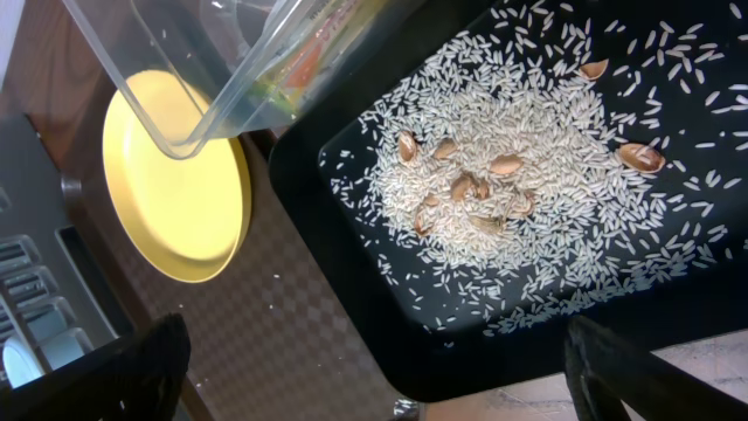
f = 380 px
How far are the fingers' ends from the round glossy yellow plate at (x=182, y=199)? In m, please. Answer in JSON.
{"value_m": 0.313}
Give the lateral move that would center the gripper on the black tray at (x=686, y=310). In m, please. Answer in JSON. Use signs: + is right.
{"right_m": 0.148}
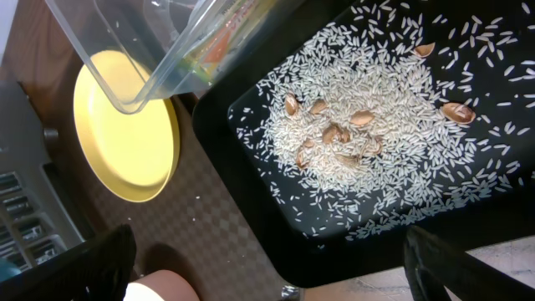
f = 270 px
How far are the fingers' ends from the round glossy yellow plate at (x=130, y=142)? In m, please. Answer in JSON.
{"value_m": 0.313}
Give the lateral move that would center the gripper on the black tray at (x=495, y=221). In m, please. Answer in JSON. Count right as positive.
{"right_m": 0.150}
